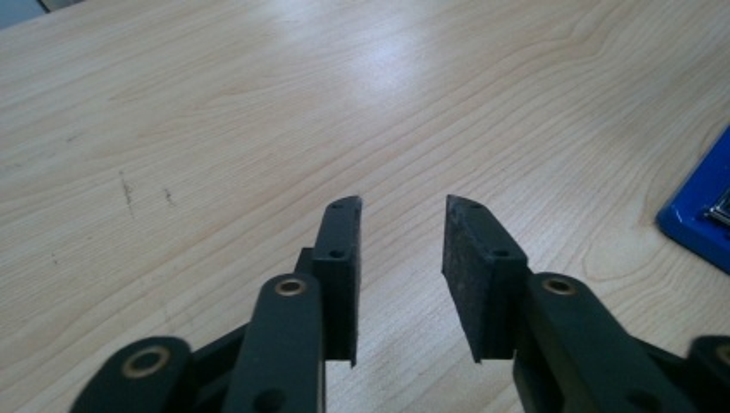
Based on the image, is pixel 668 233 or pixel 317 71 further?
pixel 317 71

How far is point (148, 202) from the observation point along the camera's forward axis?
0.696 ft

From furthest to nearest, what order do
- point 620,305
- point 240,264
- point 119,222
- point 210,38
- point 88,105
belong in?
point 210,38, point 88,105, point 119,222, point 240,264, point 620,305

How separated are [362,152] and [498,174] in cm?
7.8

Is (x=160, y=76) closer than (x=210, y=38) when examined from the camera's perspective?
Yes

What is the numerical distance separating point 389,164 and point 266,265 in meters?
0.088

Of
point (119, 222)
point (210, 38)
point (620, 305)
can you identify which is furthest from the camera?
point (210, 38)

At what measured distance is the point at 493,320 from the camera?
80 millimetres

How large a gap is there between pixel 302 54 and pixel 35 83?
210mm

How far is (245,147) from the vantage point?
231 millimetres

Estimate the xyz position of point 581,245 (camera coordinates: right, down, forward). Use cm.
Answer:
(10.2, 1.8, 17.5)

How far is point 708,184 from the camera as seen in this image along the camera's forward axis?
0.571ft

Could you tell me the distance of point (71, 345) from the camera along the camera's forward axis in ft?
0.551

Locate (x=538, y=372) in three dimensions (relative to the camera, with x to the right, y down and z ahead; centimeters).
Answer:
(3.2, 3.1, 7.0)

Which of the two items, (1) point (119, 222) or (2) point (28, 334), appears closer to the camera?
(2) point (28, 334)

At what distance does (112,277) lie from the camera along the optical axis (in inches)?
7.33

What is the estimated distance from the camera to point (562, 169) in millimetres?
201

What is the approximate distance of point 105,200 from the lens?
0.706 feet

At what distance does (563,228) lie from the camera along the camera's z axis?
7.12 inches

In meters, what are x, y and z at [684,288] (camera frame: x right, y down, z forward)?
(0.137, 0.035, 0.160)

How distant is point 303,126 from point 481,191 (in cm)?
11.6

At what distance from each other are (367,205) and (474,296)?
0.118 metres
